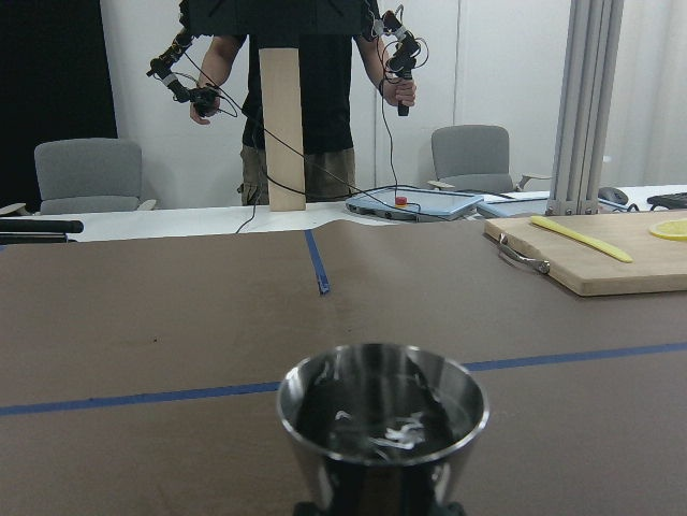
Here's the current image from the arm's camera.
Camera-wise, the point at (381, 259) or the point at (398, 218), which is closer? The point at (381, 259)
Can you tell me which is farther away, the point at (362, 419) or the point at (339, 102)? The point at (339, 102)
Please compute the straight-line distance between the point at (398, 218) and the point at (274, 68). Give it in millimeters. About 471 millimeters
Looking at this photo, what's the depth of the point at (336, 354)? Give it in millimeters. About 234 millimeters
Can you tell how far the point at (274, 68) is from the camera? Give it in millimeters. About 1201 millimeters
